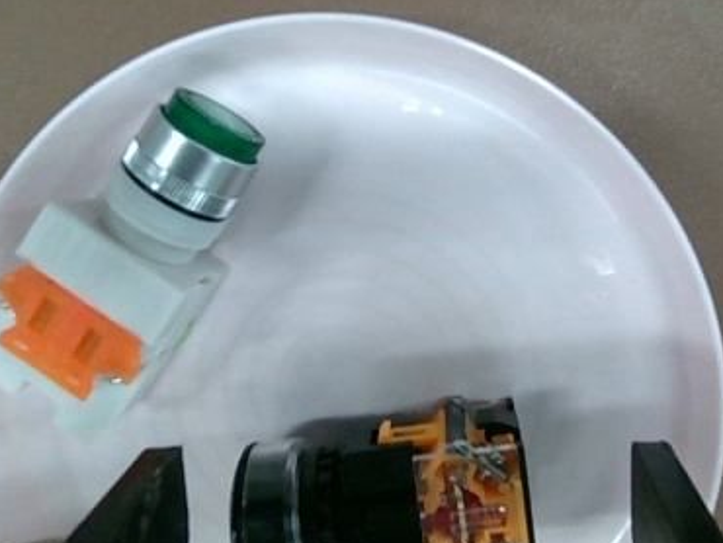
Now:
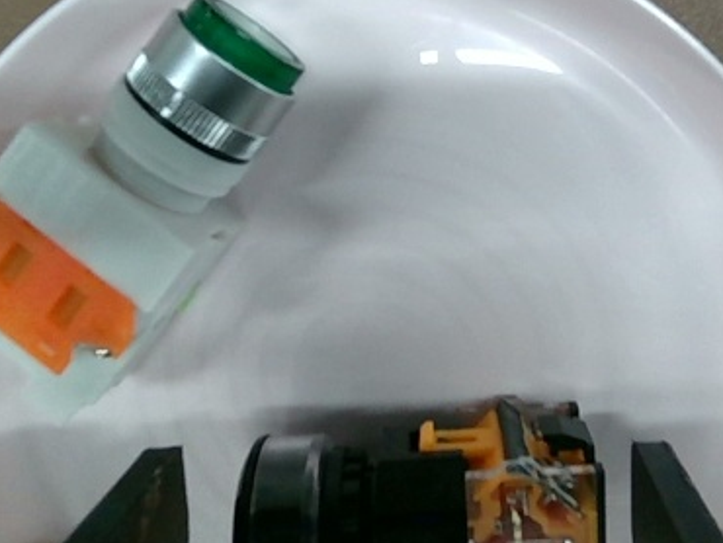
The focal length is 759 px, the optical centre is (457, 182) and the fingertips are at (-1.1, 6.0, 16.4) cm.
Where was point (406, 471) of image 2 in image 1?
[366, 460]
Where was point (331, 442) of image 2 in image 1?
[307, 443]
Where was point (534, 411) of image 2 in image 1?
[476, 406]
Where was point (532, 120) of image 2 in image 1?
[455, 169]
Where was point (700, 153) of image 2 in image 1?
[591, 186]
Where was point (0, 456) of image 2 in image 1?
[41, 475]
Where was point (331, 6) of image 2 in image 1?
[286, 88]
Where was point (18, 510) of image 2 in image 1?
[57, 522]
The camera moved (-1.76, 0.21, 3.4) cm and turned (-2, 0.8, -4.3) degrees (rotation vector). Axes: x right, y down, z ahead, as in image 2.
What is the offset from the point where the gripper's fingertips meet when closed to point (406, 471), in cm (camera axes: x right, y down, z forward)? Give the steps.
Match in image 1: (366, 460)
Lens distortion: small
Without the rotation = (366, 460) rotated by (2, -0.8, 4.3) degrees = (337, 423)
Shift in x = 337 − 406 = -69 px
Pixels from centre = 337 − 457 = -120 px
Depth = (focal length × move right − pixels from centre × move ahead) / shift = (759 × (-1.76) − (-120) × 3.4) / (-69) = (-1335.84 − (-408)) / (-69) = -927.84 / (-69) = 13.4 cm
Right of the camera = (x − centre x) × depth / focal length = (406 − 457) × 13.4 / 759 = -0.9 cm
Down from the camera = (y − centre y) × depth / focal length = (471 − 182) × 13.4 / 759 = 5.1 cm
Offset = (right, down, depth) − fingertips = (-0.9, 5.1, 13.4) − (-1.1, 6.0, 16.4) = (0.2, -0.9, -3.0) cm
If I closed now, would that point be between the fingertips? maybe
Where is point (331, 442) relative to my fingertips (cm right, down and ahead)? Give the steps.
Match in image 1: (307, 443)
Lens distortion: small
Without the rotation = (307, 443) rotated by (2, -0.8, 4.3) degrees = (280, 402)
Shift in x = 280 − 331 = -51 px
Pixels from centre = 280 − 457 = -177 px
Depth = (focal length × move right − pixels from centre × move ahead) / shift = (759 × (-1.76) − (-177) × 3.4) / (-51) = (-1335.84 − (-601.8)) / (-51) = -734.04 / (-51) = 14.4 cm
Right of the camera = (x − centre x) × depth / focal length = (331 − 457) × 14.4 / 759 = -2.4 cm
Down from the camera = (y − centre y) × depth / focal length = (442 − 182) × 14.4 / 759 = 4.9 cm
Offset = (right, down, depth) − fingertips = (-2.4, 4.9, 14.4) − (-1.1, 6.0, 16.4) = (-1.3, -1.1, -2.0) cm
If I closed now, would that point be between the fingertips? maybe
